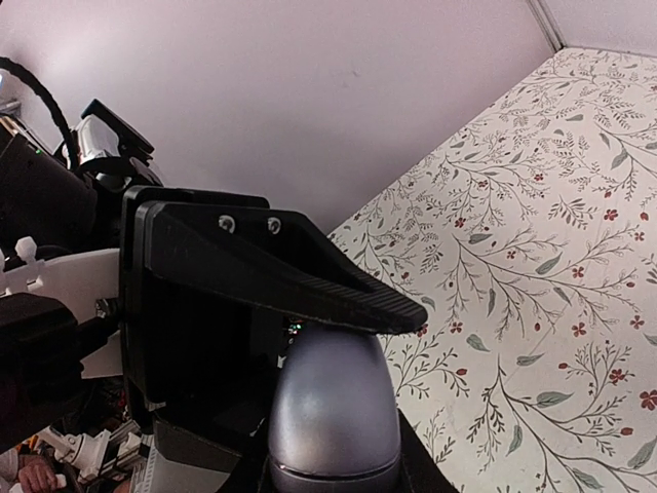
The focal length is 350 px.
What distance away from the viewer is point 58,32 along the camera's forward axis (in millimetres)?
480

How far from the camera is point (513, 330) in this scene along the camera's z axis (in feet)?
0.974

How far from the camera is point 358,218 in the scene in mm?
666

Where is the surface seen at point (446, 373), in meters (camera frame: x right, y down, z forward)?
(0.116, 0.128, 0.319)

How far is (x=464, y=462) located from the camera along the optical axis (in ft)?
0.791

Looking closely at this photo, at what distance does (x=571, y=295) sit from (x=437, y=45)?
1.805 ft

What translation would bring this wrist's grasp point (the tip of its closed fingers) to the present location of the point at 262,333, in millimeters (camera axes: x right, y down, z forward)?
(-30, -14, 52)

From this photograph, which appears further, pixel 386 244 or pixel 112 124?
pixel 386 244

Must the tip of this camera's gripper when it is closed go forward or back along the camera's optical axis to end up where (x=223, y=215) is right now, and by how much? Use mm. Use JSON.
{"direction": "forward", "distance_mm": 17}

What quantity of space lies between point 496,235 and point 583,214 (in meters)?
0.112

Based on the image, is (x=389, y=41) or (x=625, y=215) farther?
(x=389, y=41)

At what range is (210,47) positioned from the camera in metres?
0.562

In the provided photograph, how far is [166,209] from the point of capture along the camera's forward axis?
0.094 meters

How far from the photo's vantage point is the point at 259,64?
0.591 meters

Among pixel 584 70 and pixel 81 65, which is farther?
pixel 81 65

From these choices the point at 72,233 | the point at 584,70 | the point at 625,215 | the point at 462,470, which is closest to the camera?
the point at 72,233

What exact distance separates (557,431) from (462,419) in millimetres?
90

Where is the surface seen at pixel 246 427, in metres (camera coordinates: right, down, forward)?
(-0.027, 0.060, 0.103)

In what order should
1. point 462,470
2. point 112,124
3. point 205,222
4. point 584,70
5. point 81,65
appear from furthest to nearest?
point 81,65 → point 584,70 → point 112,124 → point 462,470 → point 205,222

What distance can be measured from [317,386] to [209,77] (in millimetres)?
670

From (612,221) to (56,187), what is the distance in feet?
1.467

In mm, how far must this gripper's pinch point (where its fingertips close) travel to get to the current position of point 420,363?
284

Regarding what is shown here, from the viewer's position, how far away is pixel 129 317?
0.358ft

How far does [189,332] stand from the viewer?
0.117 m

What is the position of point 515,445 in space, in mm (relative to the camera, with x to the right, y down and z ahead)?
(149, 161, 222)

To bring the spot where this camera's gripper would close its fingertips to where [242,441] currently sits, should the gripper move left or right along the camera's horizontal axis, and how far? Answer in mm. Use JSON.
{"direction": "left", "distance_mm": 29}

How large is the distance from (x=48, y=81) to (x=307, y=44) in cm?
56.6
